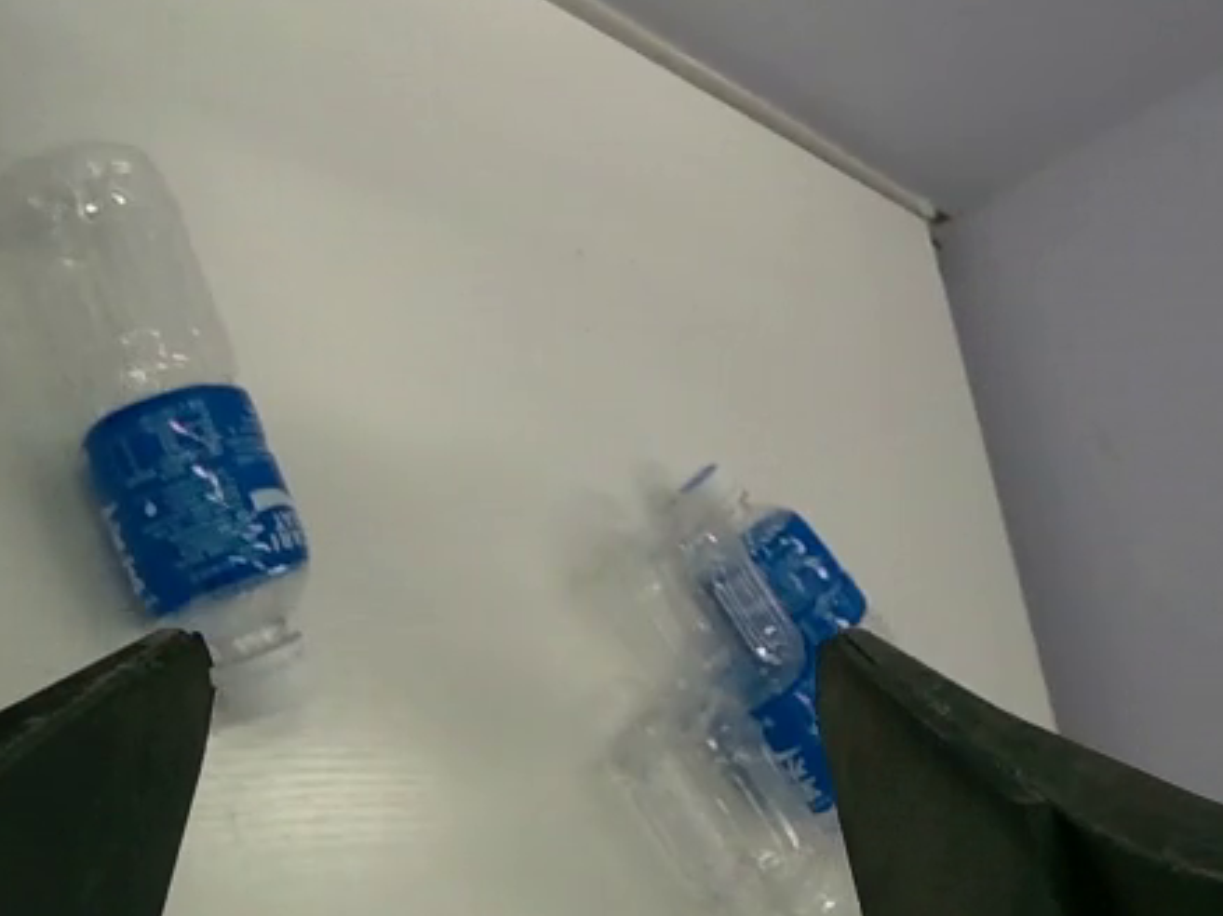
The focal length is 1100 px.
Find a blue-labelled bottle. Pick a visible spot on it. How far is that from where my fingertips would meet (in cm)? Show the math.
Where the fingertips would meet: at (512, 634), depth ≈ 14.9 cm
Blue-labelled bottle: at (174, 456), depth ≈ 36.7 cm
Forward = object depth - fingertip depth = 36.7 - 14.9 = 21.8 cm
Right of the fingertips ≈ -12.2 cm
Down from the fingertips ≈ -3.6 cm
Straight-line distance = √(forward² + right² + down²) = √(21.8² + (-12.2)² + (-3.6)²) = 25.2 cm
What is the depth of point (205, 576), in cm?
36.6
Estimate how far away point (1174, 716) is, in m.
0.821
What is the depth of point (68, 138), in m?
0.431
